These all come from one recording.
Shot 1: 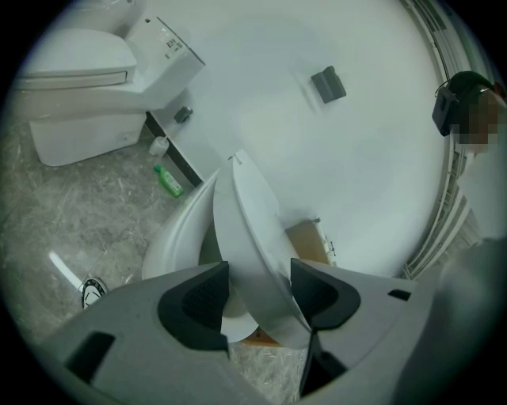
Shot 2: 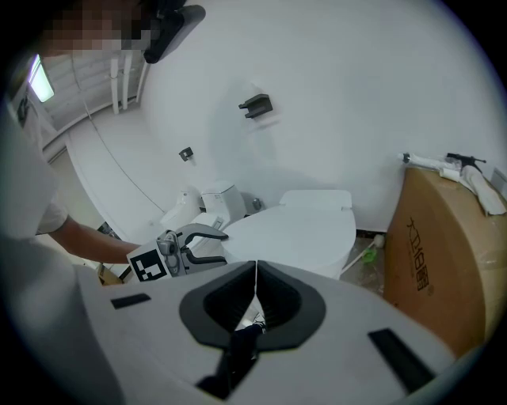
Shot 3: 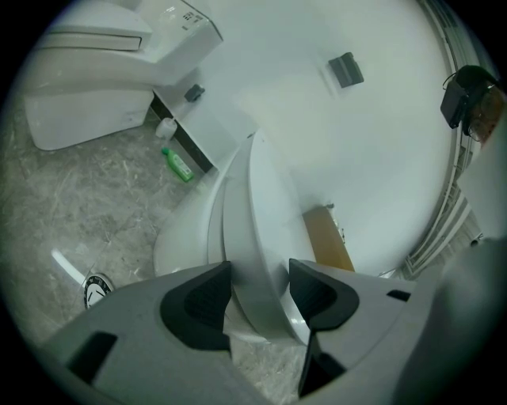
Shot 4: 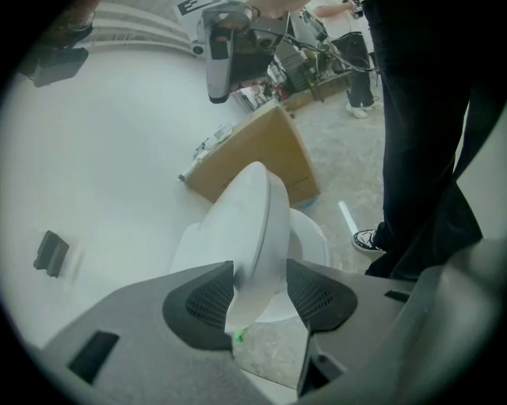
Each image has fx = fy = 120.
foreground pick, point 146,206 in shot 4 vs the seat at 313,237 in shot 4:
the seat at 313,237 in shot 4
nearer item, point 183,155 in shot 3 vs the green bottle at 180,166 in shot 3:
the green bottle at 180,166 in shot 3
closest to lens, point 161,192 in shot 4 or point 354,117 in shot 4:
point 161,192 in shot 4
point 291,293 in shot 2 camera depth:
6 centimetres
